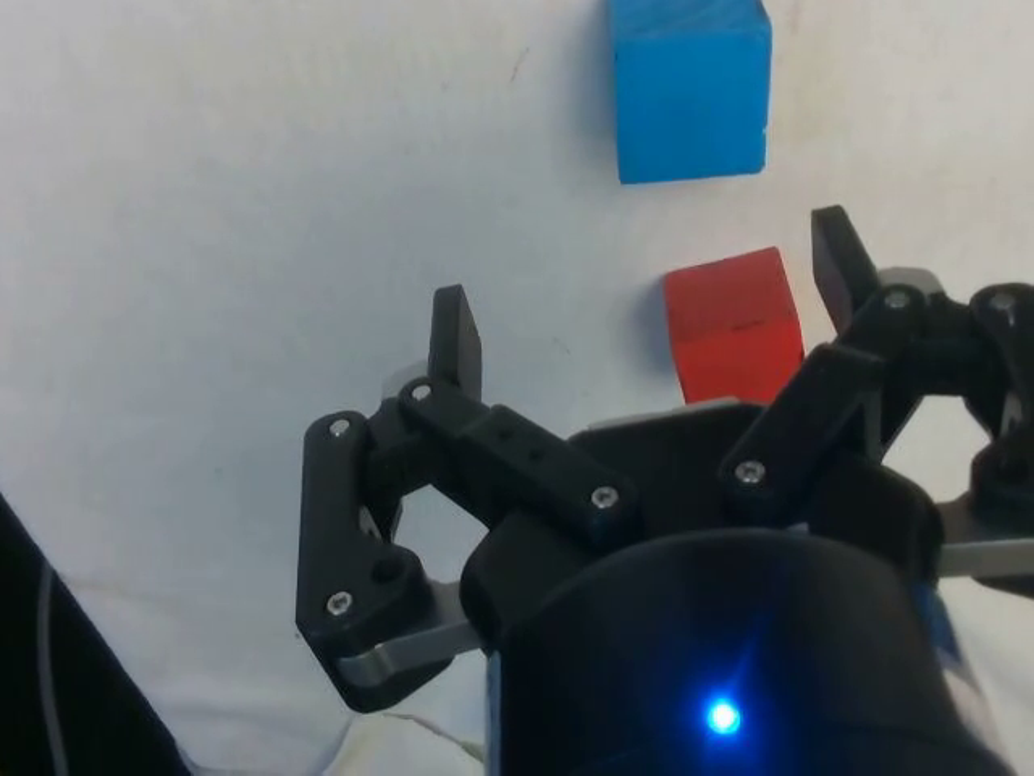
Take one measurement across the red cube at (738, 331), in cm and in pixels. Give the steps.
Physical size ≈ 4.8 cm
Edge pixels: (671, 348), (796, 318)
Apparent size = √((796 - 671)² + (348 - 318)²) = 129 px
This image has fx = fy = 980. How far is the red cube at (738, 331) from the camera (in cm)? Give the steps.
Depth = focal length × physical size / apparent size = 980 × 4.8 / 129 = 36.5 cm
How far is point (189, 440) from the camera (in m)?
0.495
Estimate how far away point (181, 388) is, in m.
0.472
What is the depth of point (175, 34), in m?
0.359
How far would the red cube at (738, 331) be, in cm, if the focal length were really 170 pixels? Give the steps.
Depth = focal length × physical size / apparent size = 170 × 4.8 / 129 = 6.3 cm
